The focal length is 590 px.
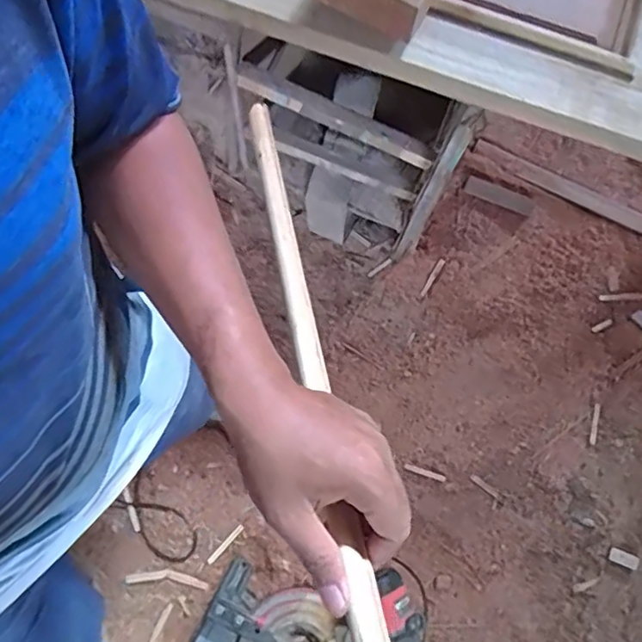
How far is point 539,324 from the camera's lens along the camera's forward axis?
1.586 metres

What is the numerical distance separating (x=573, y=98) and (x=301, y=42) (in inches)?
15.37

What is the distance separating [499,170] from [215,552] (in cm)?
126.1

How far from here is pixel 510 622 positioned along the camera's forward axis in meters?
1.409

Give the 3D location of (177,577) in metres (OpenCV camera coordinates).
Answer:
(-0.337, 0.605, 1.390)

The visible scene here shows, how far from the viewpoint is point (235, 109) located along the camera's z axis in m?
1.251

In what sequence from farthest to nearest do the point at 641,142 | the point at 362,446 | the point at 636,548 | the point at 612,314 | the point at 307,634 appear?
the point at 612,314, the point at 636,548, the point at 307,634, the point at 641,142, the point at 362,446

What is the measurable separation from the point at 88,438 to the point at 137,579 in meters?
1.130

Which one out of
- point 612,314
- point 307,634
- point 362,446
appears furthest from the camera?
point 612,314

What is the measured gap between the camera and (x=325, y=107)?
44.71 inches

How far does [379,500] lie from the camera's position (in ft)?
1.173

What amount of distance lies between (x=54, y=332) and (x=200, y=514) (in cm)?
122.0

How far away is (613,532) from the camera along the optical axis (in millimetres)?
1462

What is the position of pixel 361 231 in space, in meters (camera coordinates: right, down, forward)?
(0.114, -0.251, 1.648)

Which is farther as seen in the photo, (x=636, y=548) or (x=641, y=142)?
(x=636, y=548)

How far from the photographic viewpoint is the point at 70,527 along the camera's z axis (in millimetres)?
593

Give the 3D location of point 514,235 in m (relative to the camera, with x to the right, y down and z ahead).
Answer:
(0.532, -0.236, 1.627)

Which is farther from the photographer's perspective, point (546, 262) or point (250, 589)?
point (546, 262)

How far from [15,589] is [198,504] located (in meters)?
0.893

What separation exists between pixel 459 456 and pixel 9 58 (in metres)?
1.424

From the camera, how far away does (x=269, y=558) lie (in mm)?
1413

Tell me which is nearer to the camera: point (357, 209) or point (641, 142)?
point (641, 142)

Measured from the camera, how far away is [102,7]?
31.5 cm
